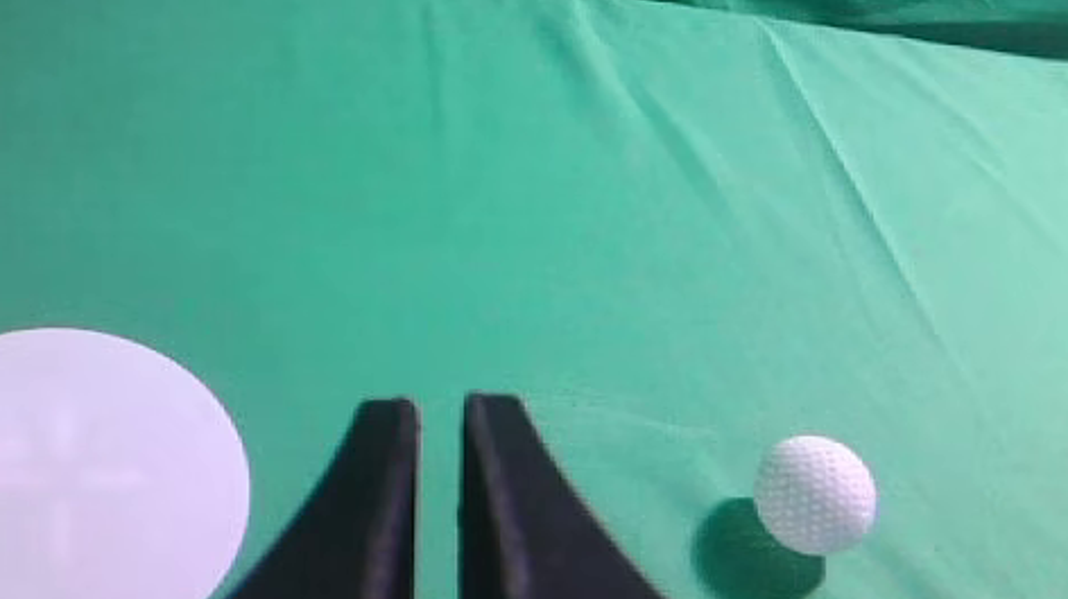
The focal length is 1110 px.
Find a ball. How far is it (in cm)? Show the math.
Pixel: (813, 487)
Edges: (774, 536), (856, 454)
Apparent span = sqrt((856 - 774)^2 + (536 - 454)^2) = 116 px
Real span: about 4.0 cm
Depth = focal length * real span / apparent span = 1110 * 4.0 / 116 = 38.3 cm
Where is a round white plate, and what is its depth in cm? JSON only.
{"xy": [53, 487], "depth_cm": 34.9}
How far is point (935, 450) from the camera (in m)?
0.45
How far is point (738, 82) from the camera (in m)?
0.66
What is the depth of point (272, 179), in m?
0.50
